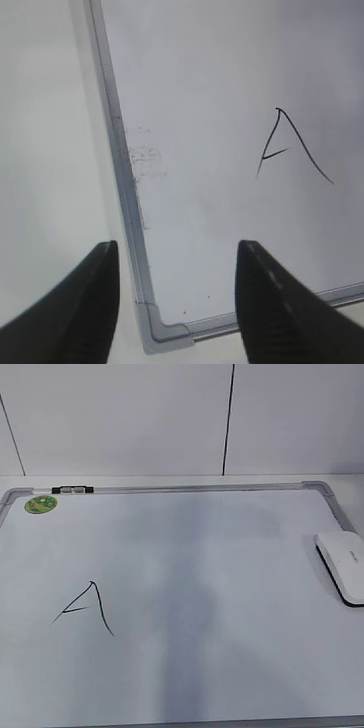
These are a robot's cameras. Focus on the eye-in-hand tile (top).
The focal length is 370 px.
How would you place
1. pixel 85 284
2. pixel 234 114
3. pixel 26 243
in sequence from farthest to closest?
pixel 234 114, pixel 26 243, pixel 85 284

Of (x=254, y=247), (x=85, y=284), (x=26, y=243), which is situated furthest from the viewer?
(x=26, y=243)

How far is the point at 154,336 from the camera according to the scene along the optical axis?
0.34 meters

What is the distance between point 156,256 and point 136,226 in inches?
1.37

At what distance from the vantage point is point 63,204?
1.172ft

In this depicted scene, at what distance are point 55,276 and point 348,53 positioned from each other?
0.39m

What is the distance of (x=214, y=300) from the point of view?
360mm

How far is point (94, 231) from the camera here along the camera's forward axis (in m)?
0.36

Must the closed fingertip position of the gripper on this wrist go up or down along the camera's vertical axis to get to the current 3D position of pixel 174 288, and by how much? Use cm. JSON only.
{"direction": "down", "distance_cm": 6.9}

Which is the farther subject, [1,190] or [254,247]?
[1,190]

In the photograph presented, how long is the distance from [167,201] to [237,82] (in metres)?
0.15

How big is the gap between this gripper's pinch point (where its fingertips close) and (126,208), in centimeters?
24.6

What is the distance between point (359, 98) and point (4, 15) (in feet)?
1.25

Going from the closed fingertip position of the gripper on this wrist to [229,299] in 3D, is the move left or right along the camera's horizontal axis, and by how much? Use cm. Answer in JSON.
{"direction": "right", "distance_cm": 4.6}

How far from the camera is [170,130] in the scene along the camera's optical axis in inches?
14.81

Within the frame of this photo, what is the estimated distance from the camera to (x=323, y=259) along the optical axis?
38.1 cm

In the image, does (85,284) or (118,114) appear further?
(118,114)

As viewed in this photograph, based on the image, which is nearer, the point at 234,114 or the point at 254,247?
the point at 254,247

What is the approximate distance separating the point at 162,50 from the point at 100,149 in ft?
0.40

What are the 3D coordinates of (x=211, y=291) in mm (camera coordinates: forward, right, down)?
(361, 28, 104)

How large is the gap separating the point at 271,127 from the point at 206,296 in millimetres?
182

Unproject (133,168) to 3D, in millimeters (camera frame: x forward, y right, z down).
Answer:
(366, -48, -13)

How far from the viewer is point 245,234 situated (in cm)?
37.3

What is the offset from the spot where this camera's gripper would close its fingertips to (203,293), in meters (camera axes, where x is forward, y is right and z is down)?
(0.239, 0.021, 0.074)

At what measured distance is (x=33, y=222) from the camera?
1.153 feet

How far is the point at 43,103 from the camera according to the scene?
36.7 centimetres

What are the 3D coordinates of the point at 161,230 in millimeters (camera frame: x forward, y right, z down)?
(362, -20, 47)
